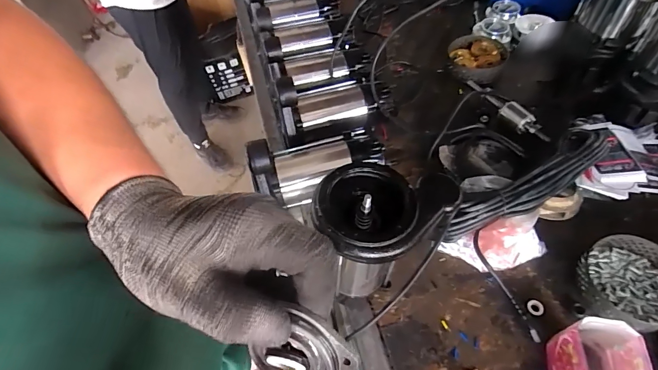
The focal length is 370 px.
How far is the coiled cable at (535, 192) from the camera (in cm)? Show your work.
Edge pixels: (444, 238), (607, 135)
Physical span ≈ 31.6 cm
Apparent span = √((607 - 444)² + (238 - 135)²) = 193 px
Depth = focal length × physical span / apparent span = 370 × 31.6 / 193 = 60.6 cm
